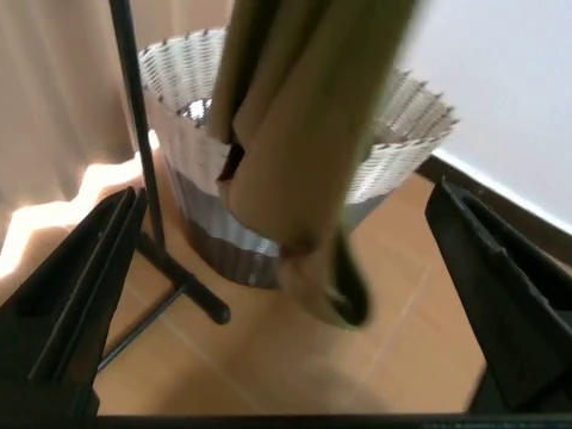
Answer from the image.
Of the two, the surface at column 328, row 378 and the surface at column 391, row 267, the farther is the surface at column 391, row 267.
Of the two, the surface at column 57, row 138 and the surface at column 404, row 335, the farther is the surface at column 404, row 335.
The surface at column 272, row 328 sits 33.9 in from the camera.
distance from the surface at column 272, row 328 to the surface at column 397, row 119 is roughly 20.3 in
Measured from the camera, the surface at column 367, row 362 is 33.7 in away.
